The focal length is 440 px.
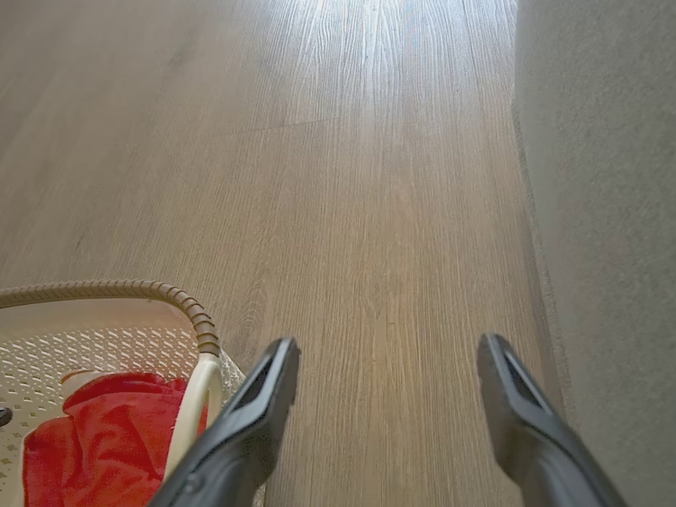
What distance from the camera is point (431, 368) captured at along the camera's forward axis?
0.365m

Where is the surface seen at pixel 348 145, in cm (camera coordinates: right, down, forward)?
(1.3, -12.9, 53.9)

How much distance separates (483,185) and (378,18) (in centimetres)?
36.4

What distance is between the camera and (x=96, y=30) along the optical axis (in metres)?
0.894

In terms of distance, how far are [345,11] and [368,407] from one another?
609 millimetres

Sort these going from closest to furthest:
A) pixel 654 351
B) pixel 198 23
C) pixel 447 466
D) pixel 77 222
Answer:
1. pixel 654 351
2. pixel 447 466
3. pixel 77 222
4. pixel 198 23

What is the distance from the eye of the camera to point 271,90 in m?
0.640

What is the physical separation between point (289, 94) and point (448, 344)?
41.7 cm

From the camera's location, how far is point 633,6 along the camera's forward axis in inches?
6.02

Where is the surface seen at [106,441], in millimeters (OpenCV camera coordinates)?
(-170, 140, 336)

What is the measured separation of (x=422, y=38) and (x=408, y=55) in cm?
4.1

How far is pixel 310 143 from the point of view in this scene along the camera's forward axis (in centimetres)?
55.7

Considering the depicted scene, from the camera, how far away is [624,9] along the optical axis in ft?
0.525

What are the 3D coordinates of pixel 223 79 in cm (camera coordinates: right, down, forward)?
(-16.7, -25.6, 68.6)

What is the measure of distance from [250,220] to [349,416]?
0.825 ft

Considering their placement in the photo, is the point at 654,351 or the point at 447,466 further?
the point at 447,466

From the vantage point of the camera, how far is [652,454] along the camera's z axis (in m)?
0.141

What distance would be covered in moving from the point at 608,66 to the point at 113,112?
711mm

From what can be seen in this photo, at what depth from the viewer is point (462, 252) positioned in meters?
0.418

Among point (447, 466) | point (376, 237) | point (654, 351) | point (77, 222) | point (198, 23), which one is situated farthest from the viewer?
point (198, 23)

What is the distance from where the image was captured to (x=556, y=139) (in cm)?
24.9

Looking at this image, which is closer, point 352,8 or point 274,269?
point 274,269

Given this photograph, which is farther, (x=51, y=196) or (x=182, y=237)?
(x=51, y=196)
